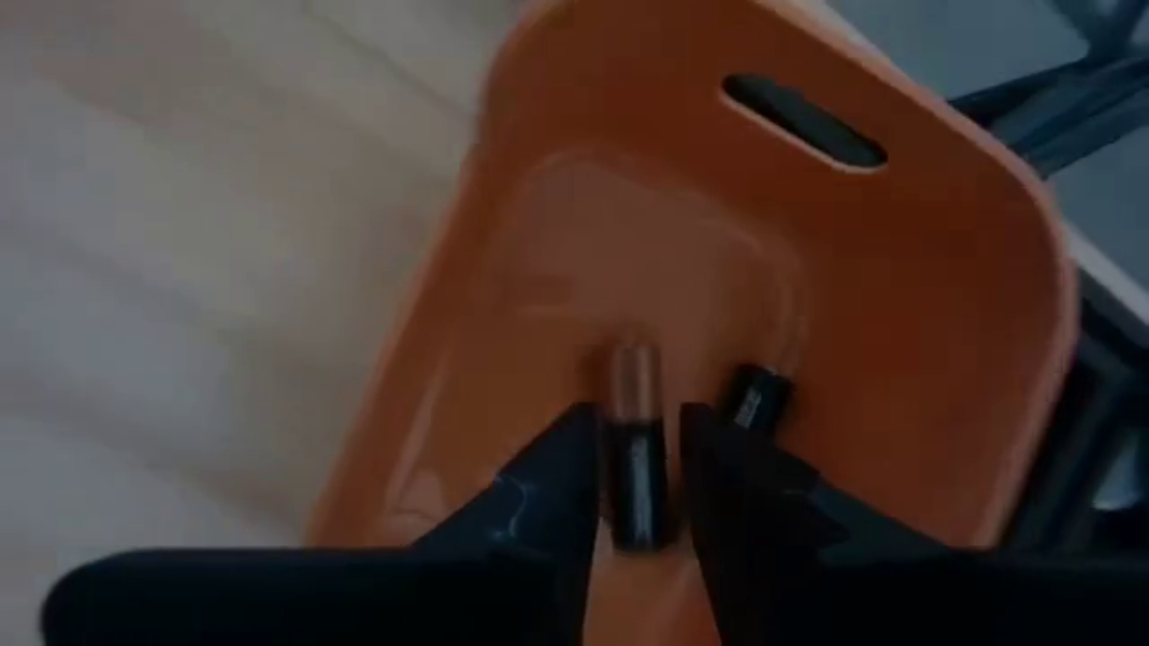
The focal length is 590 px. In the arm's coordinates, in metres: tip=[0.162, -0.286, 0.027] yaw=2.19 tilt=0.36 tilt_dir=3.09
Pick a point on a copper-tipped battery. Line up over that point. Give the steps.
Copper-tipped battery: pixel (632, 415)
Spot straight below the gripper: (601, 400)
Offset right in the image: about 0.008 m
Offset up in the image: about -0.003 m
Image right, in the arm's axes = (cos(yaw), sin(yaw)) = (cos(2.19), sin(2.19)) = (-0.580, 0.814)
Image up, in the arm's axes = (-sin(yaw), cos(yaw)) = (-0.814, -0.580)
Move = offset right * image right + offset up * image up = 0.008 * (-0.580, 0.814) + (-0.003) * (-0.814, -0.580) = (-0.002, 0.008) m
Target = tip + move = (0.162, -0.286) + (-0.002, 0.008) = (0.160, -0.278) m
Length of the move = sqrt((-0.002)^2 + 0.008^2) = 0.008 m
Lined up before the move (within 0.02 m)? 0.008 < 0.02, so yes
